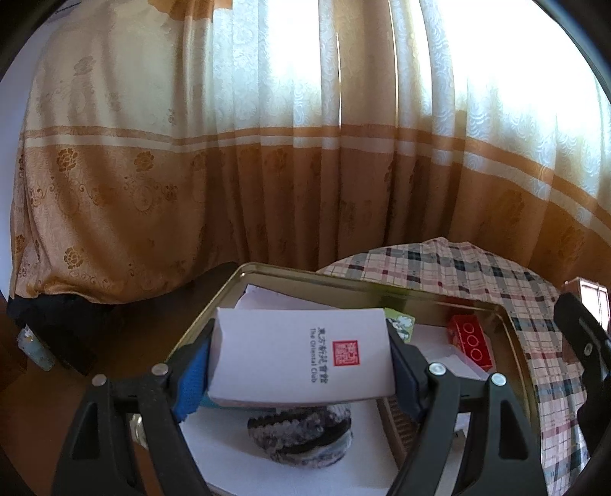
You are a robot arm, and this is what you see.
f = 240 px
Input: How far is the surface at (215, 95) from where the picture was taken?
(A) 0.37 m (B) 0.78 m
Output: B
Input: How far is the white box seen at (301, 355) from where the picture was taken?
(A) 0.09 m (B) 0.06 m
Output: A
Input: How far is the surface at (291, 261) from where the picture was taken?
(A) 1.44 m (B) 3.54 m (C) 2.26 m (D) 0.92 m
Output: D
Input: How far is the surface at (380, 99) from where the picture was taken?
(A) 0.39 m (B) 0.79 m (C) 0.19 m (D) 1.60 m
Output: A
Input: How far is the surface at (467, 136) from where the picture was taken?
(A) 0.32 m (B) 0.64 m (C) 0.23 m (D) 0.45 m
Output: A
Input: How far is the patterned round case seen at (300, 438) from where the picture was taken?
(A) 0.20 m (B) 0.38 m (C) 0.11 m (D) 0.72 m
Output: C
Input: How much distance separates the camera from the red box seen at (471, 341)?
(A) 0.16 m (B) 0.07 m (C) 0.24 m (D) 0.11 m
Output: A
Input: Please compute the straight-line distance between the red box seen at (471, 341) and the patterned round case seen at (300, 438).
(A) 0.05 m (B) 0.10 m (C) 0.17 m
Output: C
